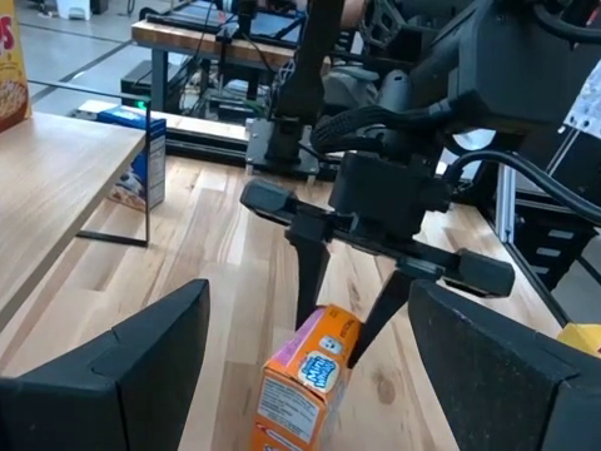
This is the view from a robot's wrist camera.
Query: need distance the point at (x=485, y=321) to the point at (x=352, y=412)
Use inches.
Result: 12.3in
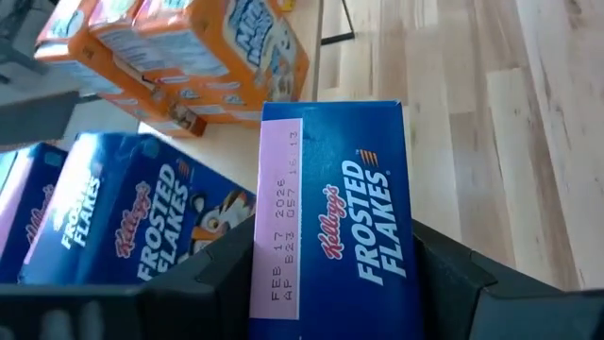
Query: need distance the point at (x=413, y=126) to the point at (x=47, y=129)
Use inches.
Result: 118.6in
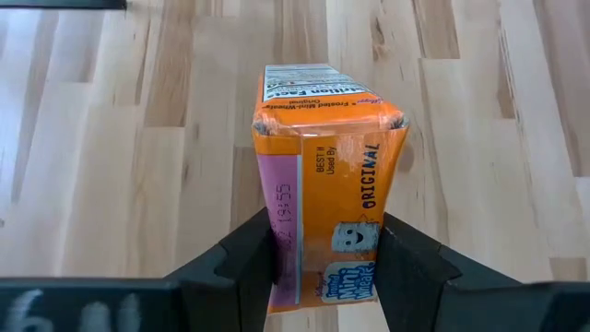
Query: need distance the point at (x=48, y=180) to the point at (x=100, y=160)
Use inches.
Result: 1.8in
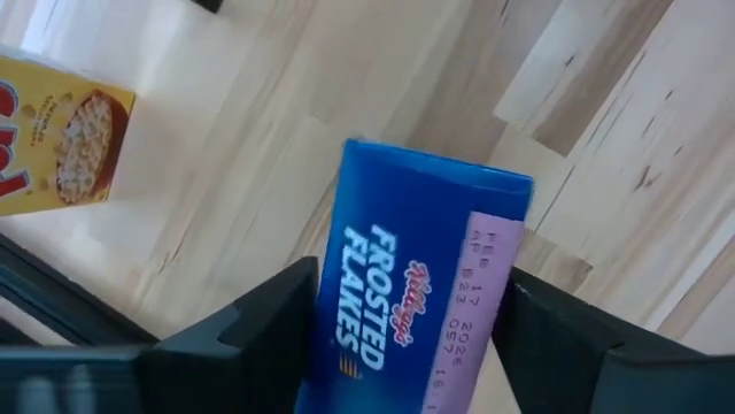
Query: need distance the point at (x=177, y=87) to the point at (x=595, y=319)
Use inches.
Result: 9.1in
